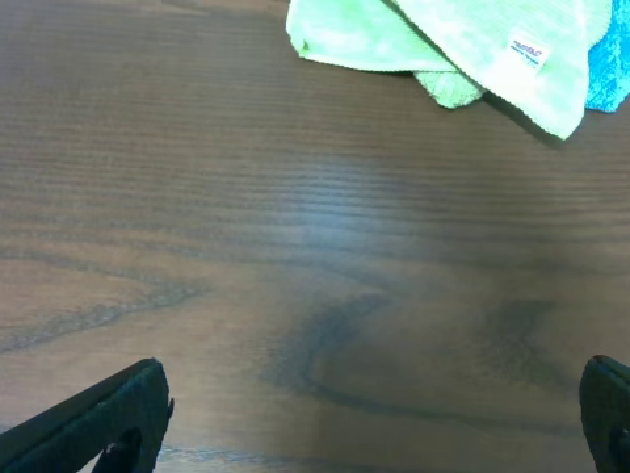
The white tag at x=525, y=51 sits 192 mm from the gripper's fingertips.
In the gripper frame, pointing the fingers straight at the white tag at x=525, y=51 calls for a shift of 79 mm right and 66 mm up.
